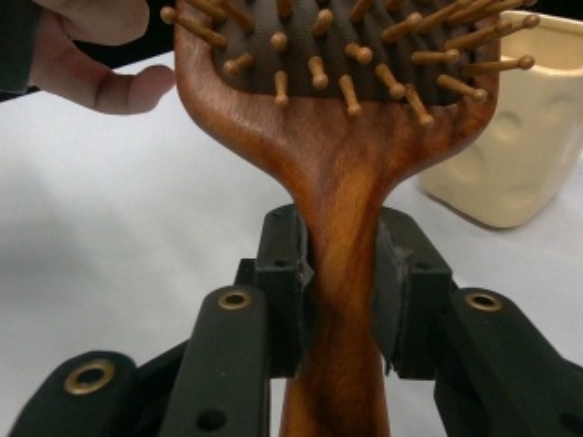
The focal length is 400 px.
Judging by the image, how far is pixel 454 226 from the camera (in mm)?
267

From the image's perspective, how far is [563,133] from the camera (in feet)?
0.681

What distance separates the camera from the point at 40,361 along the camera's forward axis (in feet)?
0.703

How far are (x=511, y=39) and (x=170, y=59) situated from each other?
1.361ft

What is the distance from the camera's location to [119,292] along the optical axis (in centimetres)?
24.6

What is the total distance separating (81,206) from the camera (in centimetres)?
31.0

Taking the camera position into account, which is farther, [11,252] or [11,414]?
[11,252]

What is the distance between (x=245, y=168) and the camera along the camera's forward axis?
0.332 meters

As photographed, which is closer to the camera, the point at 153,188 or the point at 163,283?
the point at 163,283

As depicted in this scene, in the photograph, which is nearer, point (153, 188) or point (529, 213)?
point (529, 213)

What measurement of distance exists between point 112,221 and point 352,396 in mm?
261

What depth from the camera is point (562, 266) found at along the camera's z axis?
0.236 m

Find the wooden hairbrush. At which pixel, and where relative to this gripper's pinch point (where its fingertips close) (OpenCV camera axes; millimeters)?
(339, 137), offset (0, -23, -32)

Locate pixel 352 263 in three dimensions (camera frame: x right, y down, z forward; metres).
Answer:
(0.013, 0.009, 0.081)

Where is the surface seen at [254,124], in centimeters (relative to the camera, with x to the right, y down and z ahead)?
(-0.8, -1.9, 8.2)

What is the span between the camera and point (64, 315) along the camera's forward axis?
23.5 centimetres

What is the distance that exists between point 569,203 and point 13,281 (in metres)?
0.381

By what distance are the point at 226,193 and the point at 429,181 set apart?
15.1 centimetres
